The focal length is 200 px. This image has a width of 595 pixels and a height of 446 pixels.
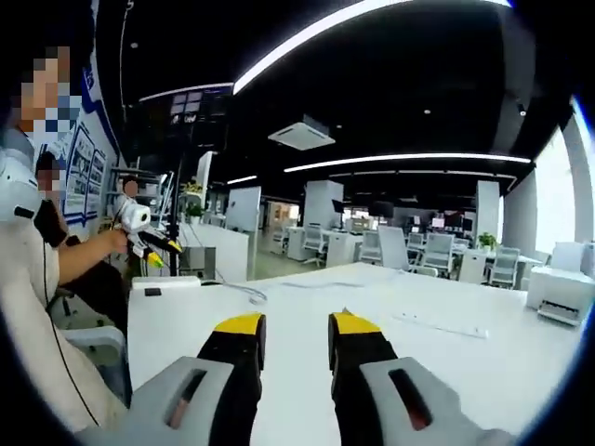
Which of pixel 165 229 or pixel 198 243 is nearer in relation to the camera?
pixel 165 229

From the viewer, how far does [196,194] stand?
3.02m

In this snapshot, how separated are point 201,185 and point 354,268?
3.08 m

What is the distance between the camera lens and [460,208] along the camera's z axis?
12.972 feet

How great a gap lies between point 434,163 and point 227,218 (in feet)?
15.44

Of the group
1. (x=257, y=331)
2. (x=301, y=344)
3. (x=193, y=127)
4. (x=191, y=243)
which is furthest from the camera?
(x=191, y=243)

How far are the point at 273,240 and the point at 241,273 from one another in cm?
288.8

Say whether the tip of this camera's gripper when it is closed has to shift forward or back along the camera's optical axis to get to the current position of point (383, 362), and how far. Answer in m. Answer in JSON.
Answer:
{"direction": "back", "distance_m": 0.072}

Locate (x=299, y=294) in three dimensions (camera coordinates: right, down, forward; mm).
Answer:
(9, 216, 592)

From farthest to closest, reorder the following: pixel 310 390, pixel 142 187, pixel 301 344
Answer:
pixel 142 187 → pixel 301 344 → pixel 310 390

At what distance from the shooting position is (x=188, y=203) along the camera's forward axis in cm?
298.6

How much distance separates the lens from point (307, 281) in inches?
28.52

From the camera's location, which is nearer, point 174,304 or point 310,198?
point 174,304

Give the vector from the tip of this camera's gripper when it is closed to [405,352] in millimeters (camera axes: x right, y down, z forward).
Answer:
(199, 191, 150)

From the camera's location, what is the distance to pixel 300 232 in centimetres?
440.5

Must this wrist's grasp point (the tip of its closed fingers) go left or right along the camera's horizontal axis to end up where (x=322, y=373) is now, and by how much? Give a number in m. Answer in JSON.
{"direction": "right", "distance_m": 0.027}

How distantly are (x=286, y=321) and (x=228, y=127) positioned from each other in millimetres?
807

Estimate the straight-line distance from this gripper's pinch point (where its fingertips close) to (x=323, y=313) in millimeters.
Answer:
380

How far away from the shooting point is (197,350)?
0.24m

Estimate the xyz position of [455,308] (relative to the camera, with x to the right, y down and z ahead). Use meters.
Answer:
(0.509, 0.269, 0.434)

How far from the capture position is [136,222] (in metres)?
0.36

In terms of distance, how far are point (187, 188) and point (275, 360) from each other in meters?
3.48

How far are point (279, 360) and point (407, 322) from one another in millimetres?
343

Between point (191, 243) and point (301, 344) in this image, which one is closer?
point (301, 344)

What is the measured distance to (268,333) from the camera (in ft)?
1.14

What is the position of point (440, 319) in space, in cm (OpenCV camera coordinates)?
(39.8, 26.1, 39.1)

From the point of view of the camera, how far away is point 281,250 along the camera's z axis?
497.3 cm
